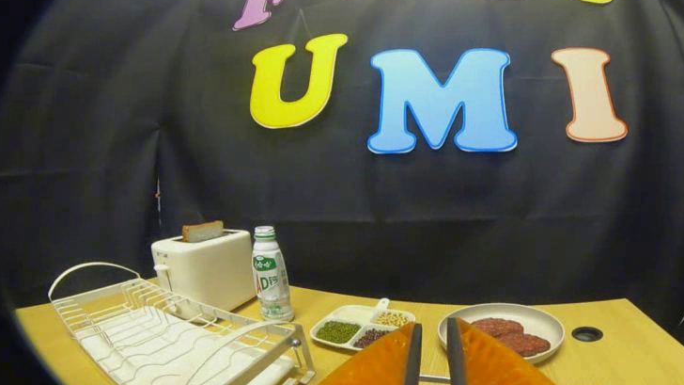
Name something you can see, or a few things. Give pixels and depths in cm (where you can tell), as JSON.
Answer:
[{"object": "rack", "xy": [181, 344]}, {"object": "upright plastic bottle", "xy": [270, 273], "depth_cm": 50.1}, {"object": "plate", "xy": [501, 312], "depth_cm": 43.8}]

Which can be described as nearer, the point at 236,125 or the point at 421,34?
the point at 421,34

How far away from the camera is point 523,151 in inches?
23.15

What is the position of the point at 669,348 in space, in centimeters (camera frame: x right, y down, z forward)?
(42.0, 26.0, 17.9)

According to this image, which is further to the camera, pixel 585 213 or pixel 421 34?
pixel 421 34

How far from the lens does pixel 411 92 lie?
2.246ft

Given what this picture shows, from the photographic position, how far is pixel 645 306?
42.7 centimetres

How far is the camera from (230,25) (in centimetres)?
94.0

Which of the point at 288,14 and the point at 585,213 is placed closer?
the point at 585,213

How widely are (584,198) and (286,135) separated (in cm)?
76.3

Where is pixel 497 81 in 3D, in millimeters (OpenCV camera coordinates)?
(343, -307, 611)

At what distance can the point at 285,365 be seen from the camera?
329 mm

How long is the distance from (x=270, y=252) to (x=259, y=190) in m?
0.36

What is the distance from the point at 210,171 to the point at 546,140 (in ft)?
3.05

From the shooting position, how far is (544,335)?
0.33 m

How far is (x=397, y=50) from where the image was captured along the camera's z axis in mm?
702

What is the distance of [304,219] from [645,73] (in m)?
1.00

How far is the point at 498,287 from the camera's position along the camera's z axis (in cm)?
60.2
